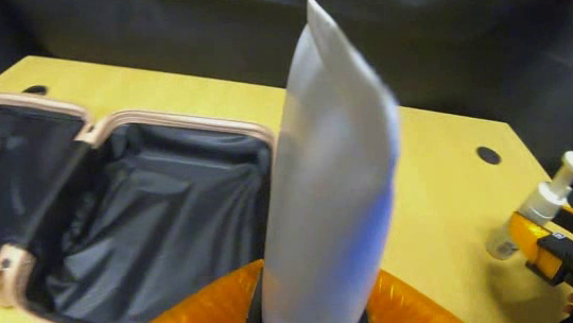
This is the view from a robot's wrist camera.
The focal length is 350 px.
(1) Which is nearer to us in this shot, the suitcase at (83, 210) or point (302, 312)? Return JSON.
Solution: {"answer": "point (302, 312)"}
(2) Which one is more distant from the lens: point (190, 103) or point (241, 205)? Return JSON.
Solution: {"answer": "point (190, 103)"}
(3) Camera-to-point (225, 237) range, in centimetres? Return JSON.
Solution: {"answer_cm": 33.3}
